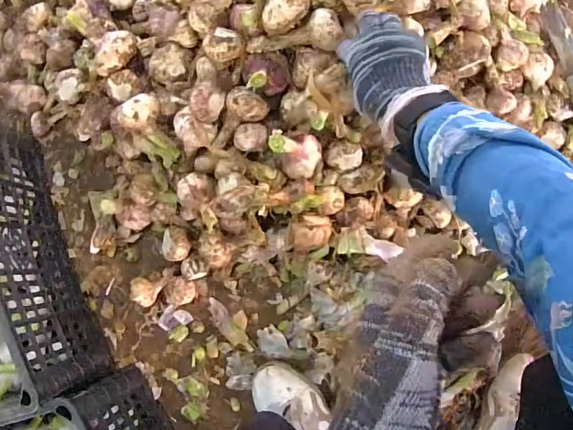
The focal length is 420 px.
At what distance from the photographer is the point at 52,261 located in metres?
0.613

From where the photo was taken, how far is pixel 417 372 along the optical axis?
17.8cm

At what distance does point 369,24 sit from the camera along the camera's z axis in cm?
39.6

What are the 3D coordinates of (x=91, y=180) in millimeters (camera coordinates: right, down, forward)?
(-331, -54, 664)

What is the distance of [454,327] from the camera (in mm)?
249

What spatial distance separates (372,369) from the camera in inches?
7.35

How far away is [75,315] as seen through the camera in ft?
1.995

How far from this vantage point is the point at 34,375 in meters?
0.433

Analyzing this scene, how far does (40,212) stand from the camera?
62.1cm

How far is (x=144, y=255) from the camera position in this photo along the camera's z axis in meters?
0.659

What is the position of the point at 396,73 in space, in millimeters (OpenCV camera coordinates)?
(106, -135, 381)
